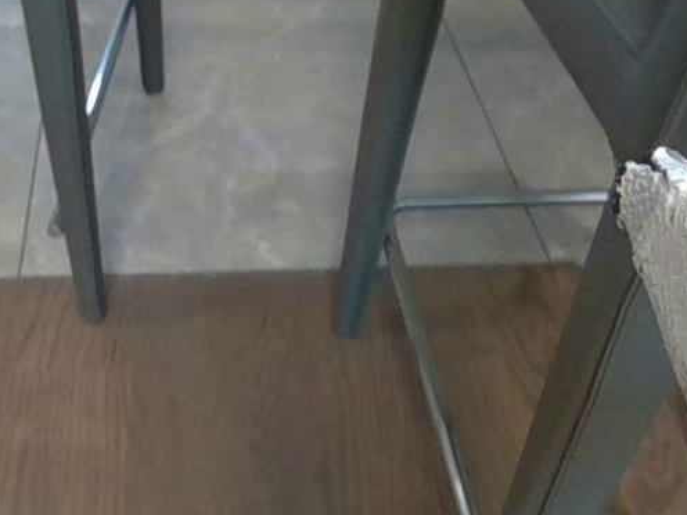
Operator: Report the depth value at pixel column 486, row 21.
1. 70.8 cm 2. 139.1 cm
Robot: 2
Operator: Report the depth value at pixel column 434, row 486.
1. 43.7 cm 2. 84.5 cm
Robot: 2
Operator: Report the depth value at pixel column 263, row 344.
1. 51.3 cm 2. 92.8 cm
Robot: 2
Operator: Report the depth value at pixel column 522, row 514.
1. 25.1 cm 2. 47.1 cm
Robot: 2
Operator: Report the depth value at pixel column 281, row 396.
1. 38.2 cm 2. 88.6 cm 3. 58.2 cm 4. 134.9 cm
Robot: 2
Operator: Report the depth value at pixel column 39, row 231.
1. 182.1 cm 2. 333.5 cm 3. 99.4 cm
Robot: 3
